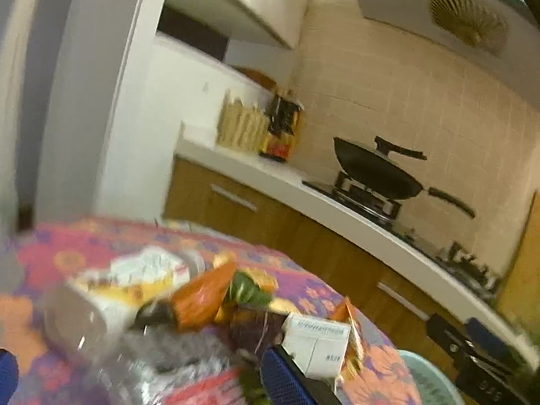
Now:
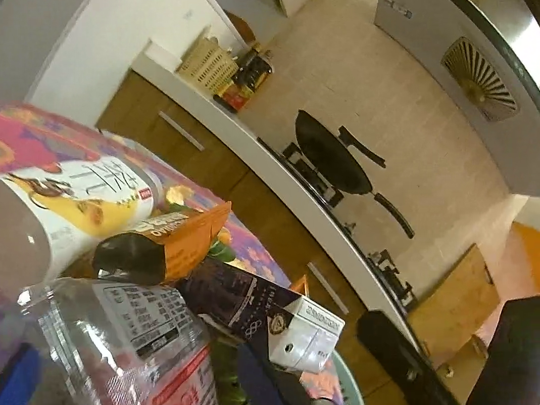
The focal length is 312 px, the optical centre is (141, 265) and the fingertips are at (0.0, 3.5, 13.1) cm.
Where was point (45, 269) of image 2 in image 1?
[104, 335]
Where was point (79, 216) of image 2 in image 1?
[123, 297]
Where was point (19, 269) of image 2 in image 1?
[90, 339]
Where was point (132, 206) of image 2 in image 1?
[168, 281]
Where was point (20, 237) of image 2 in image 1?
[86, 318]
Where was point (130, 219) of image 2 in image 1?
[165, 291]
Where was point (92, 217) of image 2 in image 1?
[133, 296]
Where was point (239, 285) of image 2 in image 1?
[260, 321]
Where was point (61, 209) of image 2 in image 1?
[110, 295]
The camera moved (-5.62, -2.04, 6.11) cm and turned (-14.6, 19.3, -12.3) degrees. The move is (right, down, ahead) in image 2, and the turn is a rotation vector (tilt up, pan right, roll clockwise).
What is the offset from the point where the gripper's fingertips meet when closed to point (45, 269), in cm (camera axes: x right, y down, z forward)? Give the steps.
Same point in image 1: (104, 335)
Lens distortion: small
Corrected for the turn = (104, 335) rotated by (14.6, -19.3, 12.3) degrees = (-16, 235)
Parallax in x = -16 - 45 = -61 px
Pixels from centre = -16 - 141 = -157 px
Depth = (focal length * move right - pixels from centre * move ahead) / parallax = (312 * (-5.62) - (-157) * 6.11) / (-61) = (-1753.44 - (-959.27)) / (-61) = -794.17 / (-61) = 13.0 cm
Right of the camera = (x - centre x) * depth / focal length = (45 - 141) * 13.0 / 312 = -4.0 cm
Down from the camera = (y - centre y) * depth / focal length = (269 - 265) * 13.0 / 312 = 0.2 cm
From the fingertips = (right, down, depth) - fingertips = (-4.0, 0.2, 13.0) - (0.0, 3.5, 13.1) = (-4.0, -3.3, -0.1) cm
Between the fingers? no
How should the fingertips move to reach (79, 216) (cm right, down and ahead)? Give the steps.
Same point in image 1: (123, 297)
Lens distortion: small
Corrected for the turn = (123, 297) rotated by (14.6, -19.3, 12.3) degrees = (13, 199)
Parallax in x = 13 - 79 = -66 px
Pixels from centre = 13 - 141 = -128 px
Depth = (focal length * move right - pixels from centre * move ahead) / parallax = (312 * (-5.62) - (-128) * 6.11) / (-66) = (-1753.44 - (-782.08)) / (-66) = -971.36 / (-66) = 14.7 cm
Right of the camera = (x - centre x) * depth / focal length = (79 - 141) * 14.7 / 312 = -2.9 cm
Down from the camera = (y - centre y) * depth / focal length = (216 - 265) * 14.7 / 312 = -2.3 cm
From the fingertips = (right, down, depth) - fingertips = (-2.9, -2.3, 14.7) - (0.0, 3.5, 13.1) = (-2.9, -5.8, 1.6) cm
Between the fingers? no
